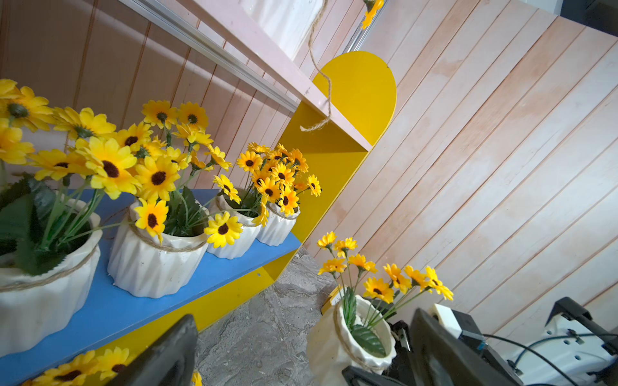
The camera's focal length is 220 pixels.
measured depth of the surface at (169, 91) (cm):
44.3
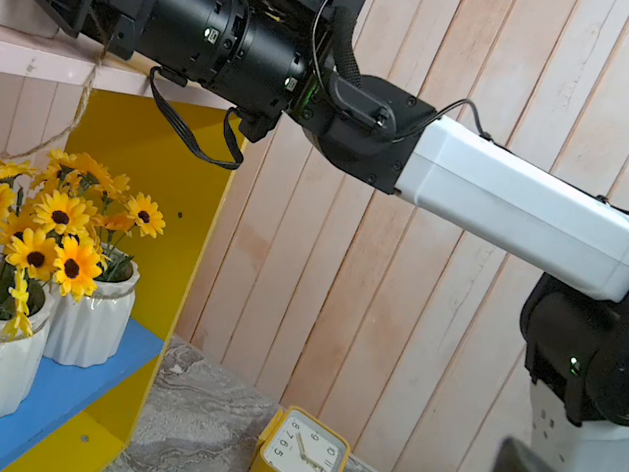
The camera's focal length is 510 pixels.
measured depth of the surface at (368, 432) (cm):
87.5
